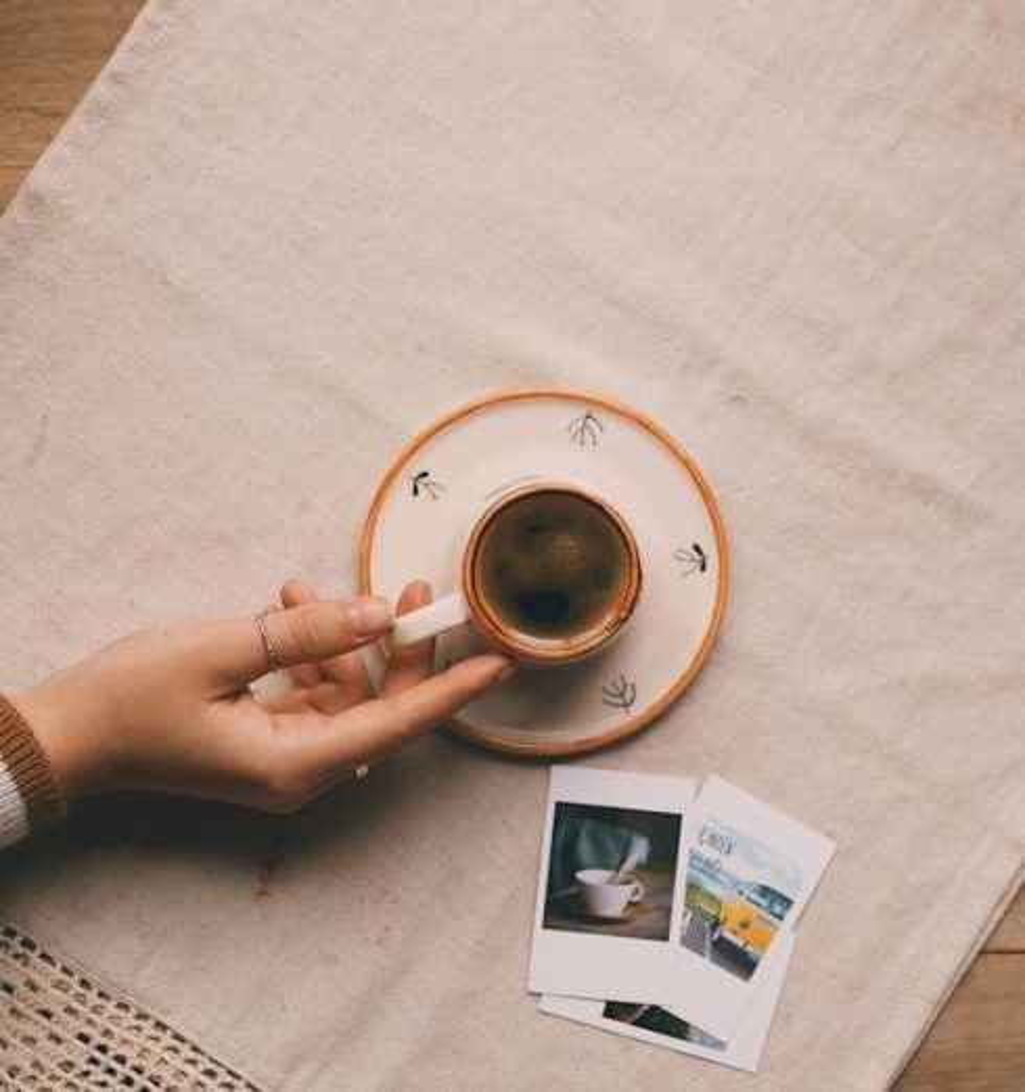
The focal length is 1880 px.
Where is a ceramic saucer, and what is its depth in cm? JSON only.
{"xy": [628, 486], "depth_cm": 70.5}
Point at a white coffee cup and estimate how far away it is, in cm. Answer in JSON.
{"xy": [486, 616], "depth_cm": 65.0}
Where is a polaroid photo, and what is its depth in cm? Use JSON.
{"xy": [739, 902], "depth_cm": 71.8}
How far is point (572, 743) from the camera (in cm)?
70.6
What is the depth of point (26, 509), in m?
0.72
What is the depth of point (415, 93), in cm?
73.1
